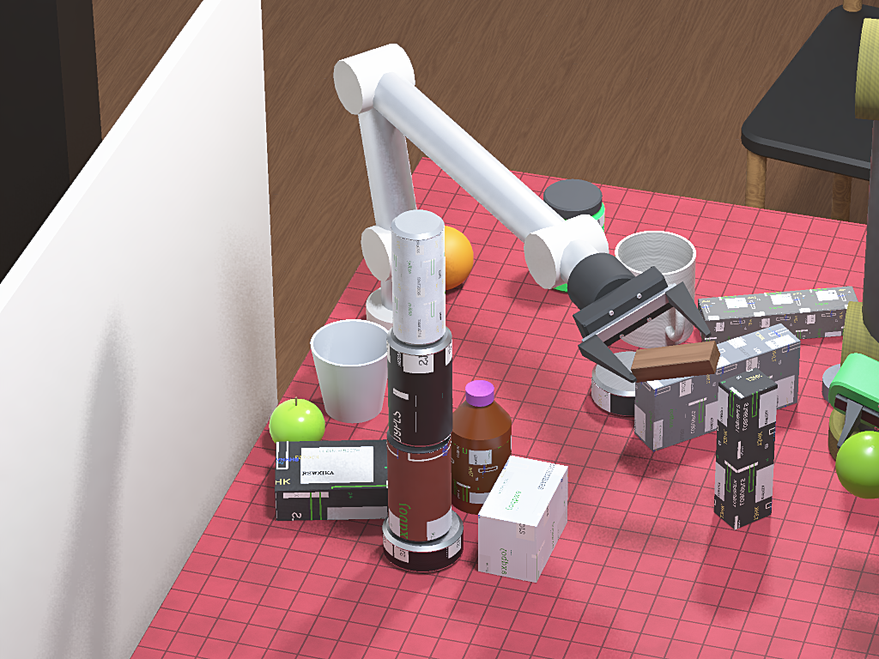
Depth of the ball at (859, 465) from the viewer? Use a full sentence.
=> The depth at the ball at (859, 465) is 12.3 feet.
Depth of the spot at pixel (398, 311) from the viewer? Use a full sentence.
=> The depth at the spot at pixel (398, 311) is 12.7 feet.
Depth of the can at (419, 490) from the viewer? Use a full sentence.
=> The depth at the can at (419, 490) is 13.0 feet.
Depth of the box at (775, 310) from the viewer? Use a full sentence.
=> The depth at the box at (775, 310) is 14.3 feet.
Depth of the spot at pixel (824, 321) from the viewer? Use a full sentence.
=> The depth at the spot at pixel (824, 321) is 14.3 feet.
